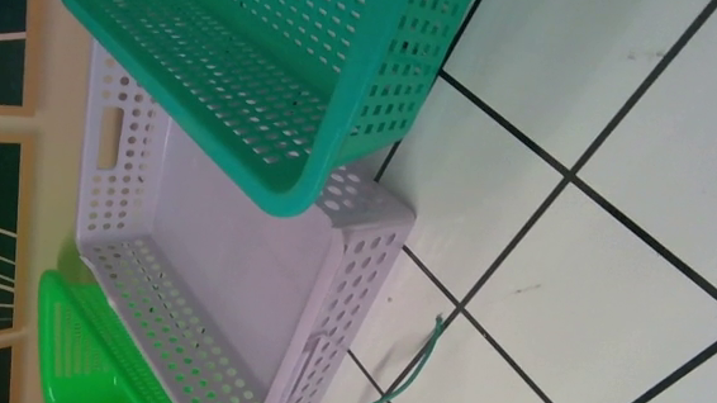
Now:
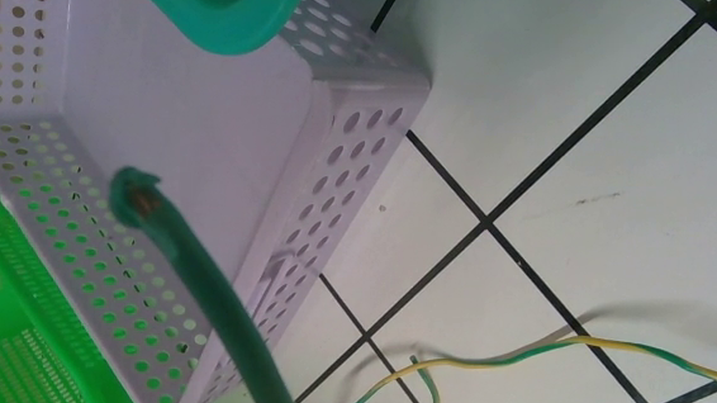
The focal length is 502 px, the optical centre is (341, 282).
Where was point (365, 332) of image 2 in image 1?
[383, 394]
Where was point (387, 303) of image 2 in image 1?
[397, 370]
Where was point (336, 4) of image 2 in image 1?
[350, 166]
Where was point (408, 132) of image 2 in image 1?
[403, 246]
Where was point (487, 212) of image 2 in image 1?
[459, 300]
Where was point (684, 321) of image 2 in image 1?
[593, 370]
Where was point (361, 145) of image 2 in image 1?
[368, 259]
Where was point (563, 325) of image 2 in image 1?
[518, 378]
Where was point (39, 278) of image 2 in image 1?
[133, 360]
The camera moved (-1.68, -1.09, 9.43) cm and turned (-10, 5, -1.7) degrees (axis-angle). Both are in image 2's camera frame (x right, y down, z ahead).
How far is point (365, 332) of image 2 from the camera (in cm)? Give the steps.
Match in image 1: (383, 394)
Lens distortion: small
Without the rotation = (383, 394) rotated by (10, -5, 1.7) degrees = (337, 305)
Parallax in x = 337 - 365 = -28 px
Pixels from centre = 337 - 341 = -4 px
Depth = (focal length · move right - pixels from centre · move ahead) / parallax = (502 · (-1.68) - (-4) · 9.43) / (-28) = (-843.36 - (-37.72)) / (-28) = -805.64 / (-28) = 28.8 cm
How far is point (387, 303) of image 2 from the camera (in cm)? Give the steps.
Match in image 1: (397, 370)
Lens distortion: small
Without the rotation = (397, 370) rotated by (10, -5, 1.7) degrees = (351, 282)
Parallax in x = 351 - 387 = -36 px
Pixels from centre = 351 - 341 = 10 px
Depth = (focal length · move right - pixels from centre · move ahead) / parallax = (502 · (-1.68) - 10 · 9.43) / (-36) = (-843.36 - 94.3) / (-36) = -937.66 / (-36) = 26.0 cm
